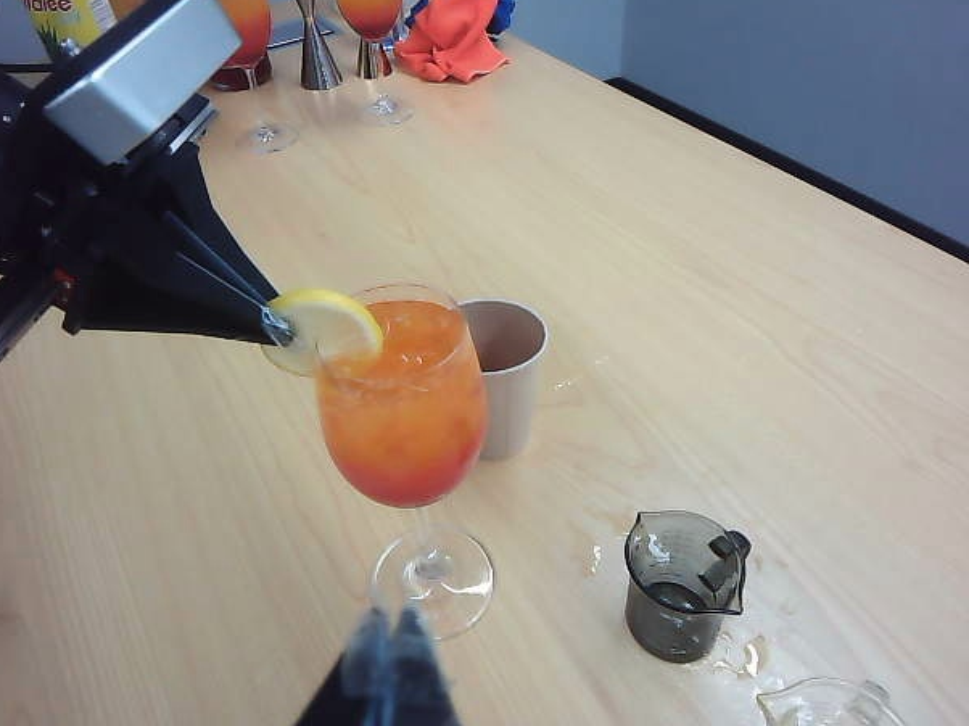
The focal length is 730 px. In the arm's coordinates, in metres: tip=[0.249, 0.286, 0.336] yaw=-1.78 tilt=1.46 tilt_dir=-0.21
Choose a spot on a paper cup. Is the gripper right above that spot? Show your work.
Paper cup: pixel (509, 332)
Going straight down, the gripper lands: below the image
Gap right in the image: about 0.027 m
Gap up in the image: about 0.343 m
Image right, in the arm's axes = (cos(yaw), sin(yaw)) = (cos(-1.78), sin(-1.78)) = (-0.208, -0.978)
Image up, in the arm's axes = (-sin(yaw), cos(yaw)) = (0.978, -0.208)
Move = gap right * image right + gap up * image up = 0.027 * (-0.208, -0.978) + 0.343 * (0.978, -0.208) = (0.330, -0.098) m
Target = tip + move = (0.249, 0.286) + (0.330, -0.098) = (0.579, 0.188) m
Length of the move = sqrt(0.330^2 + (-0.098)^2) = 0.344 m
Lined up (within 0.02 m)? 0.344 >= 0.02, so no
